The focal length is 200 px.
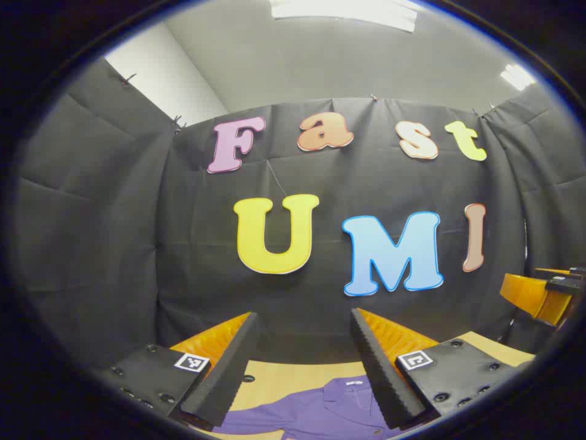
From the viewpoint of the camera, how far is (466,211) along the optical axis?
0.607 m

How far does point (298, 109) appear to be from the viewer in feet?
3.170

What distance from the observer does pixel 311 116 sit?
93.0 cm

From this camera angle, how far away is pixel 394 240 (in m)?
0.670

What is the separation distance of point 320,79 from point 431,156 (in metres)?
2.040

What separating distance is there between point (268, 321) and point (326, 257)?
37.9 centimetres

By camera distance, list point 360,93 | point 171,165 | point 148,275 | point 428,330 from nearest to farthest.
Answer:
point 428,330 < point 148,275 < point 171,165 < point 360,93

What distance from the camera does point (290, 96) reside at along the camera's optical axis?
220.6 cm

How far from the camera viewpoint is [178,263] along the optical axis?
2.766 feet

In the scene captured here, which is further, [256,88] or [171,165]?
[256,88]

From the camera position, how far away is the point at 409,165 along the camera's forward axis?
0.722 metres

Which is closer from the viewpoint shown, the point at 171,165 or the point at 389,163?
the point at 389,163

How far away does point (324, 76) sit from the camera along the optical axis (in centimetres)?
178.1

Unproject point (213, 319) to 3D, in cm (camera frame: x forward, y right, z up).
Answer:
(73.8, -37.6, -51.7)

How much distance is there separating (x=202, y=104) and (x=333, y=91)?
5.613ft

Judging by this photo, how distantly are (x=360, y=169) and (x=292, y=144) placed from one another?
36.0cm

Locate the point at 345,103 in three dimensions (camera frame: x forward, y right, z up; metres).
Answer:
(0.917, 0.289, 0.770)

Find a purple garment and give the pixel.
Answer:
(317, 412)
